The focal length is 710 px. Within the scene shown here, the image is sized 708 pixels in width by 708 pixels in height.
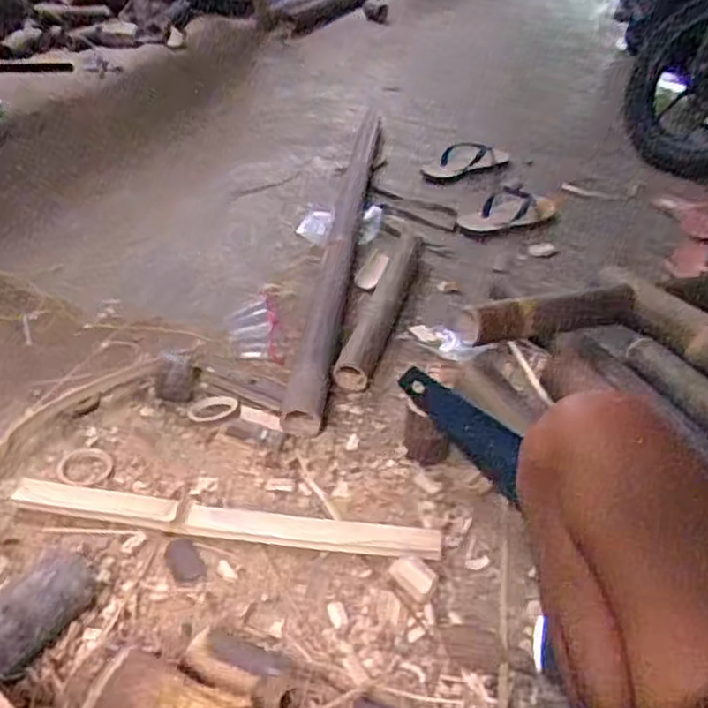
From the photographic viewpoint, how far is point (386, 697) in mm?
745

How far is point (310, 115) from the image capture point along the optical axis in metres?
2.066

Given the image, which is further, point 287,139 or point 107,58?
point 107,58

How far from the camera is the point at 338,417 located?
1102 millimetres

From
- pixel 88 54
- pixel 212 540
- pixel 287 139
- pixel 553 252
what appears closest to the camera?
pixel 212 540

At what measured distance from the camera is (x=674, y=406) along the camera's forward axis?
97.6 centimetres

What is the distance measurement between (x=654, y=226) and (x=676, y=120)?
1.379ft

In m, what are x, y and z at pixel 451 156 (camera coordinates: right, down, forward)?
(0.255, -0.516, 1.847)

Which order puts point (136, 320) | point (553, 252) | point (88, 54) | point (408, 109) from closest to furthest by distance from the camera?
point (136, 320) → point (553, 252) → point (408, 109) → point (88, 54)

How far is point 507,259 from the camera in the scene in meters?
1.512

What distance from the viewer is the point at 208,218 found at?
5.172 ft

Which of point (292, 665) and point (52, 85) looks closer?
point (292, 665)

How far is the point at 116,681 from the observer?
0.626 meters

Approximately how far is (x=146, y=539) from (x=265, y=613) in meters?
0.185

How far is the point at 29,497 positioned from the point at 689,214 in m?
1.517

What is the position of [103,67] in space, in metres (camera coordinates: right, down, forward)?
(-0.833, -0.954, 2.351)

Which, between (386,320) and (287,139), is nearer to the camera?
(386,320)

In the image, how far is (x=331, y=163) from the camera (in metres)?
1.879

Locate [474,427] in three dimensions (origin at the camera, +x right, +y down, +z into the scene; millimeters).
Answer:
(167, 102, 980)

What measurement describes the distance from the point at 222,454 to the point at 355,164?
1.088m

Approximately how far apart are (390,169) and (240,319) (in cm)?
83.2

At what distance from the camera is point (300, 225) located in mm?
1572

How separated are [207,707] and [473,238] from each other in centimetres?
119.5
